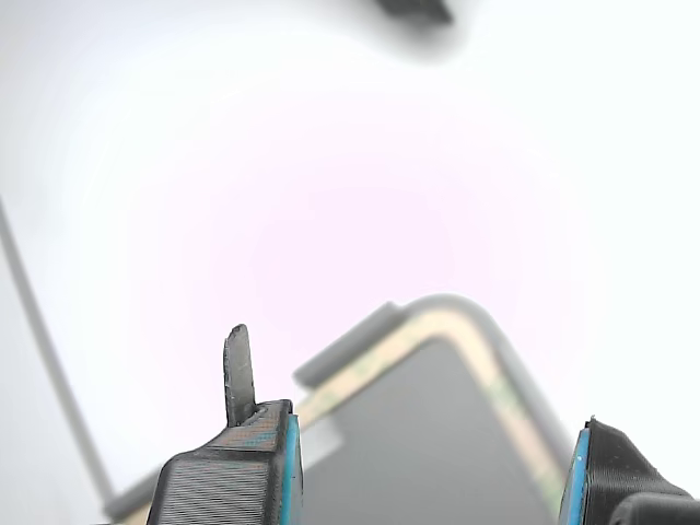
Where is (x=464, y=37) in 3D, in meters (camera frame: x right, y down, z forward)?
(0.061, -0.145, 0.429)

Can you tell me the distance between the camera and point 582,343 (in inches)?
14.86

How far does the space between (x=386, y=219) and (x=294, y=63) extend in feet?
0.410

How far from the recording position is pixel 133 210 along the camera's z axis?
480 mm

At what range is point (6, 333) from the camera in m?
0.498

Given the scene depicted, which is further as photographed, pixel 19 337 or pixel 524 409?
pixel 19 337

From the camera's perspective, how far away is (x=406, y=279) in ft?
1.355

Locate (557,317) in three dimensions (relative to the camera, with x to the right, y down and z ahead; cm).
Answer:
(10.2, 2.0, 38.4)

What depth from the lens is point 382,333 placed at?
354 millimetres

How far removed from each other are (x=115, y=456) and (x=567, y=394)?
10.98 inches

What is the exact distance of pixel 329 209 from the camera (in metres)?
0.435

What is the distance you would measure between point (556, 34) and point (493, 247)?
13.5 cm

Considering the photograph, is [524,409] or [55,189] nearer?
[524,409]

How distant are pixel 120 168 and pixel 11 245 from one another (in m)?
0.114

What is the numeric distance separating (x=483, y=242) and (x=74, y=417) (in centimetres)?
28.7

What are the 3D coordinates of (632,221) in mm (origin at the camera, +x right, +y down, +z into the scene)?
(144, -31, 380)

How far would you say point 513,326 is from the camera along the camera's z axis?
0.391 m

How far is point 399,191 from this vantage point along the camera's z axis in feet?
1.389

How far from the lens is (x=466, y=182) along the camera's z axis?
41.2cm

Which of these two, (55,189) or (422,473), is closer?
(422,473)

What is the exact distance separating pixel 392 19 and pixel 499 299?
189 millimetres
